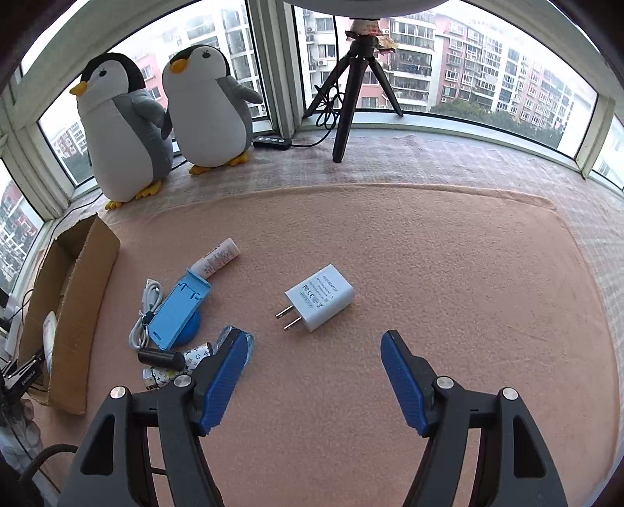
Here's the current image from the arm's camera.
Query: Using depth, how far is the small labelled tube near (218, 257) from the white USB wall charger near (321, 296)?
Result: 4.4 inches
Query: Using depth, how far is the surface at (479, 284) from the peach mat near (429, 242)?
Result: 2.8 inches
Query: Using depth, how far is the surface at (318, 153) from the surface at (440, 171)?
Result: 7.5 inches
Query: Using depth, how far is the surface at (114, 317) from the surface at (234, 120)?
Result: 12.2 inches
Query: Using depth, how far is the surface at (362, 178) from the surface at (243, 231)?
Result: 6.6 inches
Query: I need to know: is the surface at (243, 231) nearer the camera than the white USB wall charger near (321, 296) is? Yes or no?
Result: no
